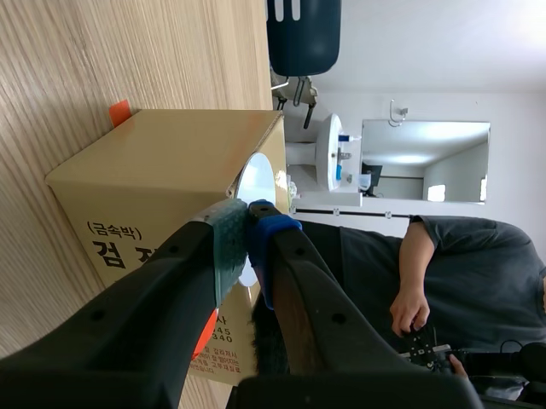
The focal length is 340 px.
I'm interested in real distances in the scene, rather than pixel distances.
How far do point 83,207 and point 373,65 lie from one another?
2.218m

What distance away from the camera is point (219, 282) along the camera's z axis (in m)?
0.097

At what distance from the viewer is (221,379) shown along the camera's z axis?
0.790ft

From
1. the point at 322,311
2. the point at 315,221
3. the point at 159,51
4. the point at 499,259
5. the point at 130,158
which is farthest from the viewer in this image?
the point at 315,221

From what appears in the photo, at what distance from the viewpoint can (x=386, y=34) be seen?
70.56 inches

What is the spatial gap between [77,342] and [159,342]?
0.056ft

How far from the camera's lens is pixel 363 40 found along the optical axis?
187.6 cm

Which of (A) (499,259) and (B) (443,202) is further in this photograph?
(B) (443,202)

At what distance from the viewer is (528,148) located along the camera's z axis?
7.013 feet

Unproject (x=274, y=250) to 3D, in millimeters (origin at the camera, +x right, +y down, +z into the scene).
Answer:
(-1, 12, 87)

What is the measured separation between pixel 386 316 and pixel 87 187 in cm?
99.4

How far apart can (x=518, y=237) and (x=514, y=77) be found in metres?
1.479

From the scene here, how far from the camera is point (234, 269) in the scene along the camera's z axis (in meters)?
0.104

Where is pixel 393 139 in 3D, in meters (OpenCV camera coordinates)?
(0.880, -0.479, 2.536)

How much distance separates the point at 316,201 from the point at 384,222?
63.8 centimetres

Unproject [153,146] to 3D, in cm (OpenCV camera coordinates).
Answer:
(-6.8, -3.0, 18.3)

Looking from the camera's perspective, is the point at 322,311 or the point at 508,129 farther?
the point at 508,129

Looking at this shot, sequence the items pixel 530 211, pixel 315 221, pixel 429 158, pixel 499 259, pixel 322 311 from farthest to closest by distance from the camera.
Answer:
pixel 429 158 → pixel 530 211 → pixel 315 221 → pixel 499 259 → pixel 322 311

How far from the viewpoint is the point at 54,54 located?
0.548 ft

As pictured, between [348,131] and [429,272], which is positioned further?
[348,131]

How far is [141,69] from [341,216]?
1752 millimetres

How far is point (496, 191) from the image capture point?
2190 mm

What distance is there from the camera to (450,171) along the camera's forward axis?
2.549 meters
